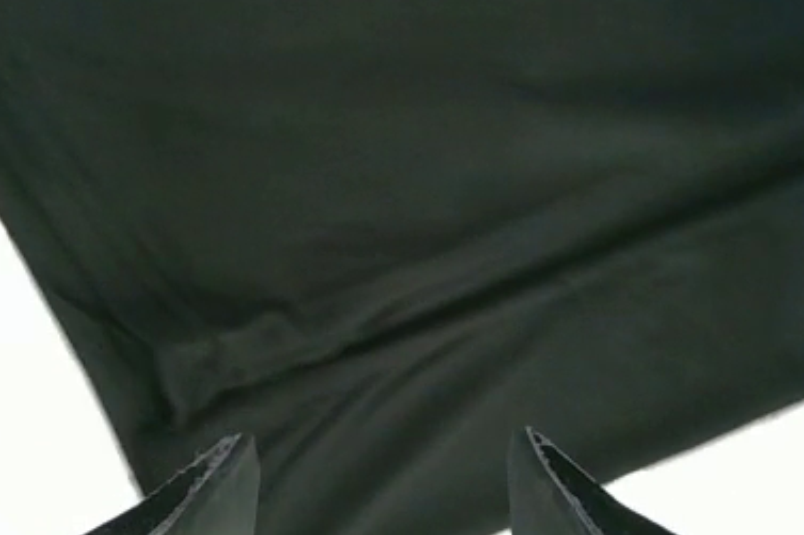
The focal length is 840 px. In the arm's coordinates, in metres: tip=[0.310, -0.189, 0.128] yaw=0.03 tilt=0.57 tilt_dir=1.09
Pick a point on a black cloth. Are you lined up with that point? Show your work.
Black cloth: pixel (610, 141)
Where the gripper would land: (269, 272)
Gap right in the image ≈ 0.112 m
Gap up in the image ≈ 0.033 m
Image right, in the arm's axes = (cos(yaw), sin(yaw)) = (cos(0.03), sin(0.03)) = (1.000, 0.030)
Image up, in the arm's axes = (-sin(yaw), cos(yaw)) = (-0.030, 1.000)
Move = gap right * image right + gap up * image up = 0.112 * (1.000, 0.030) + 0.033 * (-0.030, 1.000) = (0.111, 0.036) m
Target = tip + move = (0.310, -0.189) + (0.111, 0.036) = (0.421, -0.153) m
Length of the move = sqrt(0.111^2 + 0.036^2) = 0.117 m
Lined up (within 0.02 m)? 0.117 >= 0.02, so no
